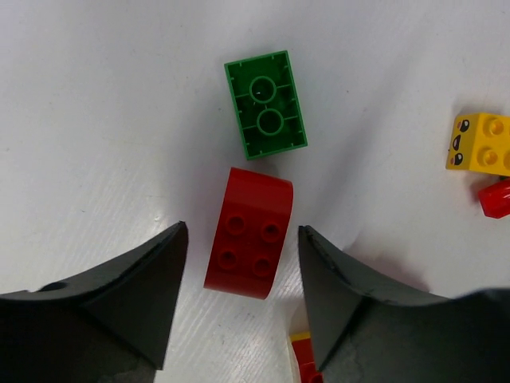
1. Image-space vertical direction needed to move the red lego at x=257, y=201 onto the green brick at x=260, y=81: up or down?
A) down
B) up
B
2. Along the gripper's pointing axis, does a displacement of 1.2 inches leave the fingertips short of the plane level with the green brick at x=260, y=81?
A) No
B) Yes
B
